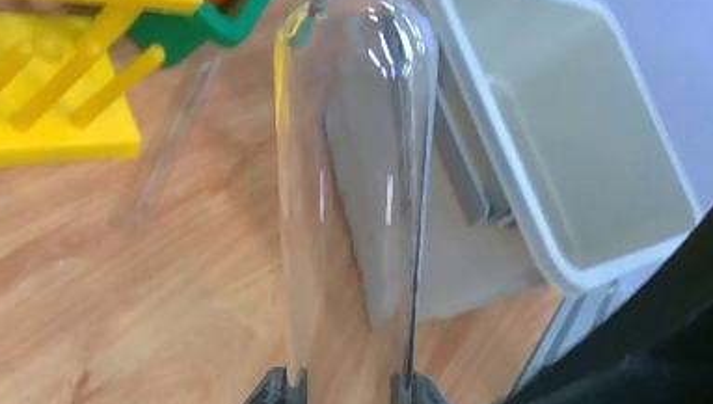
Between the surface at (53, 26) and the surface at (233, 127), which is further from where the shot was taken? surface at (233, 127)
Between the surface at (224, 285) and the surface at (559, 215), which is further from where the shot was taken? surface at (559, 215)
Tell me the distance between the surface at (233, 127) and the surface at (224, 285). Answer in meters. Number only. 0.112
